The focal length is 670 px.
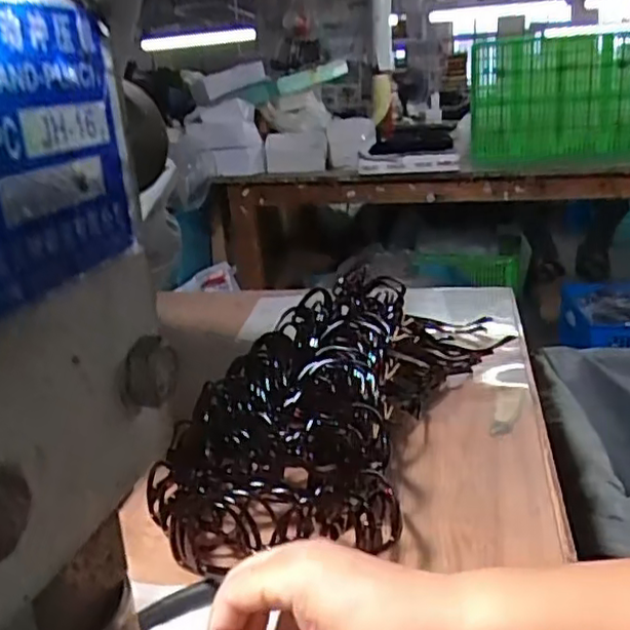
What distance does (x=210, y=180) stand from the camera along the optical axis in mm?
2439

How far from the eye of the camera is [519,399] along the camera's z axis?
66.5cm

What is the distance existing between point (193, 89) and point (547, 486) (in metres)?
2.423

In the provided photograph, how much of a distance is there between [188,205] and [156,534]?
2.074 metres

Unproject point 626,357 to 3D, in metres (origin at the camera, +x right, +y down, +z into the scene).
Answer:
(0.522, 0.071, 1.119)

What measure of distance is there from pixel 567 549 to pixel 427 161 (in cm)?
200.2

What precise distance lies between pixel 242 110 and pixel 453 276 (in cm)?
102.1

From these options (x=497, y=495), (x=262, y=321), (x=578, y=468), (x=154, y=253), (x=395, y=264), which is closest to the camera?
(x=497, y=495)

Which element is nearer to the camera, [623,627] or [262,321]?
[623,627]

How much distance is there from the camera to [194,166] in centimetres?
237.8

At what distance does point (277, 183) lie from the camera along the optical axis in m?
2.451

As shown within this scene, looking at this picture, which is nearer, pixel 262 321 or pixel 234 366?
pixel 234 366

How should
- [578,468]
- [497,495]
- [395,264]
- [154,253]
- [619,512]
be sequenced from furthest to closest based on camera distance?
[395,264] → [578,468] → [619,512] → [154,253] → [497,495]

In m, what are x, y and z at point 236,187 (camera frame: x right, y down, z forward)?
(-0.289, -0.471, 2.463)

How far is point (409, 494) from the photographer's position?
1.747 feet

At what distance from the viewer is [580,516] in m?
0.750

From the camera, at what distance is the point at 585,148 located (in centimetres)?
260.8

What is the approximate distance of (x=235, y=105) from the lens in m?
2.396

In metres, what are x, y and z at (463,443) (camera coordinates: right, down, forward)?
(0.135, 0.117, 0.607)

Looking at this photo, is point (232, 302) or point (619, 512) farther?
point (232, 302)

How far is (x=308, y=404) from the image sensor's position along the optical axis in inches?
22.17

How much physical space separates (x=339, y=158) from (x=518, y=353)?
1.898 m

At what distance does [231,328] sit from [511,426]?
0.526 meters
